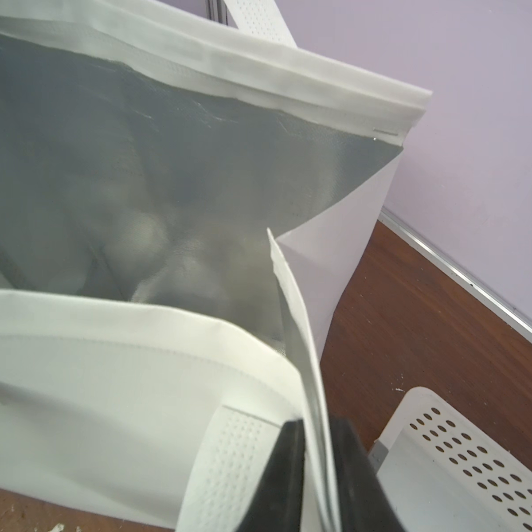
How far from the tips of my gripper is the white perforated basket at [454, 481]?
About 29.8 cm.
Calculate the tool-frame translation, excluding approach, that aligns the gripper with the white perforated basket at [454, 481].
15.1 cm right; 22.7 cm down.
